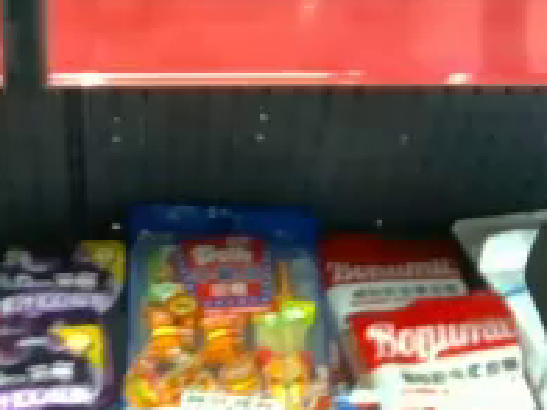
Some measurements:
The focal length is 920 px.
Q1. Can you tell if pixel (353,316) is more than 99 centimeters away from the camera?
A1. No

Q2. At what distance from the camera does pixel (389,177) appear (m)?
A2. 0.819 meters

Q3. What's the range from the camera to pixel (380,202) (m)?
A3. 0.837 meters

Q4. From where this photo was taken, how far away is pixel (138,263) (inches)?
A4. 28.7 inches

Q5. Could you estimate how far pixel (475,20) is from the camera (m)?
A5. 0.371 meters

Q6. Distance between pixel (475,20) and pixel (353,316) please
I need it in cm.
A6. 39.5 centimeters

